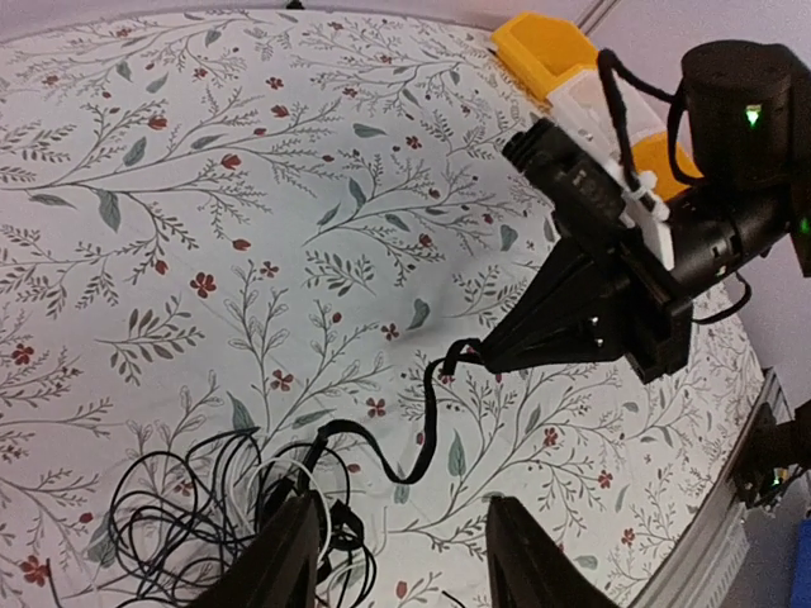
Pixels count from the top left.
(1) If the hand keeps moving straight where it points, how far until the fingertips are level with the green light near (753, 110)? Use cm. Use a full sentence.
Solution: Only counting the approach direction, the green light near (753, 110) is forward of the fingertip plane by 9.8 cm.
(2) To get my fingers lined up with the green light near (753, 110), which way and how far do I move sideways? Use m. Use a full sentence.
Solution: Measured left/right from the fingertips, the green light near (753, 110) sits 0.157 m right.
